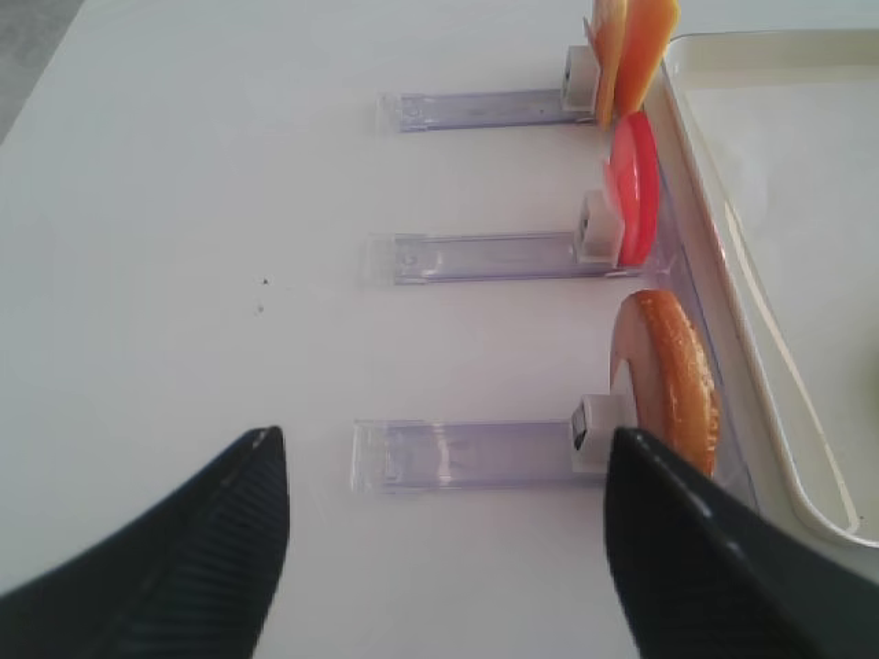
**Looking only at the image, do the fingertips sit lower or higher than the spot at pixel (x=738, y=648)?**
In the image, the fingertips appear higher than the spot at pixel (x=738, y=648).

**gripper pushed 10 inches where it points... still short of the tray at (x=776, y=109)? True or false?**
true

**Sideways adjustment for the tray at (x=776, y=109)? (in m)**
That's 0.235 metres right.

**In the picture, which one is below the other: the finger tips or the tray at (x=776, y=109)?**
In the picture, the finger tips are below the tray at (x=776, y=109).

